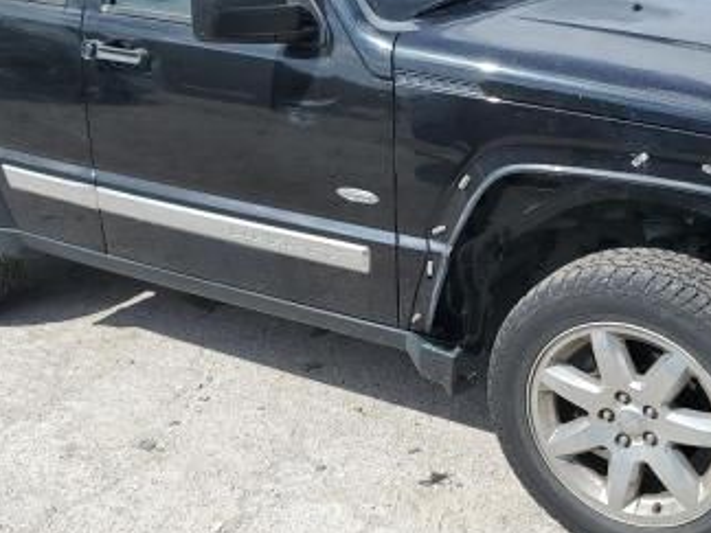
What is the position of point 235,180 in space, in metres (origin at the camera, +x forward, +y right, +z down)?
(3.93, -0.38, -0.27)

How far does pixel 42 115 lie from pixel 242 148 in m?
0.92

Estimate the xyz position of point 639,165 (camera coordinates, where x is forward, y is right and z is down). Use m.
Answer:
(3.15, 0.73, -0.26)

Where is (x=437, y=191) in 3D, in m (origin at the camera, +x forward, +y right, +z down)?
(3.52, 0.24, -0.21)

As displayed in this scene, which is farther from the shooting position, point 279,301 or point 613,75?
point 279,301

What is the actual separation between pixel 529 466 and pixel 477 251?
24.8 inches

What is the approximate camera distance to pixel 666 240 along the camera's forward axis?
349 cm

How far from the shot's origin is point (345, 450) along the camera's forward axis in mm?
4063

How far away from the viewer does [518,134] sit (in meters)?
3.30

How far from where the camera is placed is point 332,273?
151 inches

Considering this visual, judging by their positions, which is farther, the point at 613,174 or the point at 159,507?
the point at 159,507

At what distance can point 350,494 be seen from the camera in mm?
3817

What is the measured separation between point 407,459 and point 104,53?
166cm

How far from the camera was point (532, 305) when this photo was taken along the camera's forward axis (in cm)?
339

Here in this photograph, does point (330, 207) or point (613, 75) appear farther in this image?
point (330, 207)

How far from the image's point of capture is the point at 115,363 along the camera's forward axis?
4.74 m

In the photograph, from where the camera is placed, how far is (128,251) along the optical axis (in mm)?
4392

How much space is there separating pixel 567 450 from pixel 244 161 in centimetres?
133

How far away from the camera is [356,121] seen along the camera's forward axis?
3.58 metres

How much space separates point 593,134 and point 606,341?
21.9 inches

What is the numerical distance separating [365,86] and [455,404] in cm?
133
